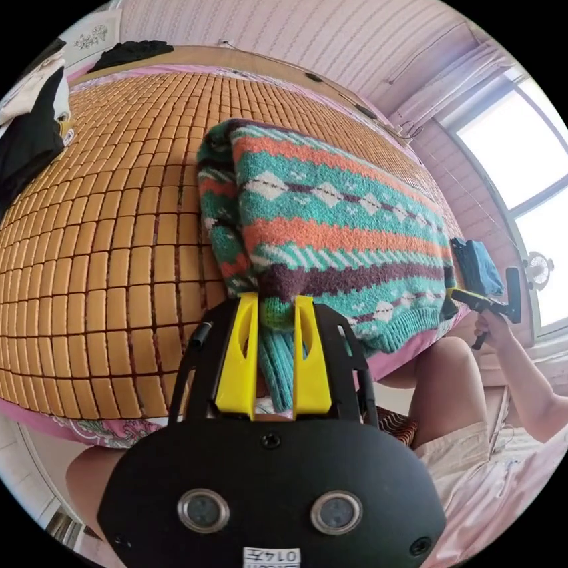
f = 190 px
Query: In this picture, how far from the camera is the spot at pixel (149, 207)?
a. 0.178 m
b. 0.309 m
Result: a
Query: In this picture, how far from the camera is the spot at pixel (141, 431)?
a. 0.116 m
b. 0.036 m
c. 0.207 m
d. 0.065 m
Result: a
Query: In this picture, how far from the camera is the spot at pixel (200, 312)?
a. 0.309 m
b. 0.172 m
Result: b
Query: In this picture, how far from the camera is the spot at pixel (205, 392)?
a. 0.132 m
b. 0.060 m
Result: b
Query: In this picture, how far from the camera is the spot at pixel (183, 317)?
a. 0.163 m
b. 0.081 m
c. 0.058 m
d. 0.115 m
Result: a
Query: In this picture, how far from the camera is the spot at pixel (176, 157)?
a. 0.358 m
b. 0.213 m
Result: b
